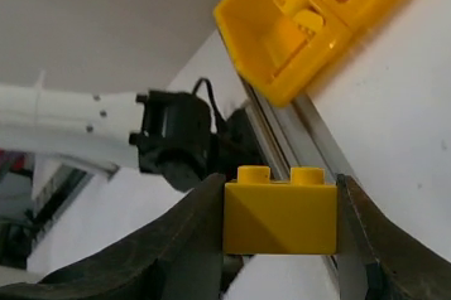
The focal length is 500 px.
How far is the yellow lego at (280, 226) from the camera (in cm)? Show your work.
Actual span ≈ 1.9 cm
Endpoints: (280, 182), (280, 253)
Apparent span = 253 − 182 = 71 px
Depth = focal length × actual span ÷ apparent span = 500 × 1.9 ÷ 71 = 13.4 cm
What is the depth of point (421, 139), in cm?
44.2
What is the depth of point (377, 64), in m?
0.52
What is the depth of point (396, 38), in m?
0.51
